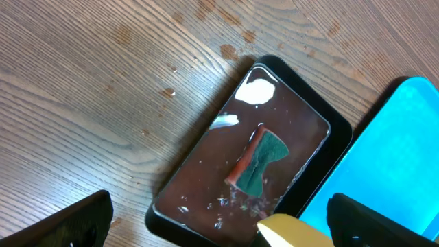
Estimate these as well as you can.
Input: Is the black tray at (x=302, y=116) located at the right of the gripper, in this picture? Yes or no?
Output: Yes
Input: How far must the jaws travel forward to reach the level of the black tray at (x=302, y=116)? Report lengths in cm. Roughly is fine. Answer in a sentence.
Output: The black tray at (x=302, y=116) is 24 cm ahead.
